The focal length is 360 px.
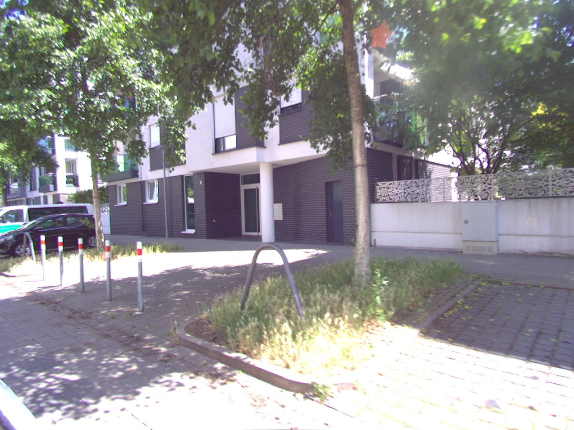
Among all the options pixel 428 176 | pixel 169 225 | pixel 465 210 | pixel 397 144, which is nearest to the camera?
pixel 465 210

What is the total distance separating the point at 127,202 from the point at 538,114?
784 inches

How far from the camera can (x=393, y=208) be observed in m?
10.5

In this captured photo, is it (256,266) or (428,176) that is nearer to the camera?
(256,266)

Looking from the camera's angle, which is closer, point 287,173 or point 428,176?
point 428,176

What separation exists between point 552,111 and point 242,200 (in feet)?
41.6

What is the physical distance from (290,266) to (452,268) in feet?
11.1

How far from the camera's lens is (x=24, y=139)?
10655mm

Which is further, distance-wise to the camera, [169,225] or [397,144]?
[169,225]

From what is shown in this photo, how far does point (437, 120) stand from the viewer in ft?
16.7

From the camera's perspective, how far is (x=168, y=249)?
12222 mm

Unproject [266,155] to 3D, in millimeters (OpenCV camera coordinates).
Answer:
(-783, -2180, 13524)

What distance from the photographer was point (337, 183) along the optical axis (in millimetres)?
12209

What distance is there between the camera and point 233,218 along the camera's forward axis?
57.5ft

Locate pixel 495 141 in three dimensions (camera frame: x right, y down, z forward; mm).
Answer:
(7774, -2661, 13335)

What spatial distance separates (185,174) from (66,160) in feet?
65.8

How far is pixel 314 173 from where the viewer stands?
13220 mm

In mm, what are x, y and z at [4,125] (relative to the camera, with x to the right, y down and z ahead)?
(-7461, -2294, 9410)

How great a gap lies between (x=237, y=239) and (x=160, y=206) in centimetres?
560

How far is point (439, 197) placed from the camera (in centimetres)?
983

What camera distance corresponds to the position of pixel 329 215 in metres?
12.6

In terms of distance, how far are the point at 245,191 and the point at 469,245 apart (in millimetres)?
11642

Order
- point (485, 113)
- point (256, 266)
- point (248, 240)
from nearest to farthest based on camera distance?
point (485, 113)
point (256, 266)
point (248, 240)
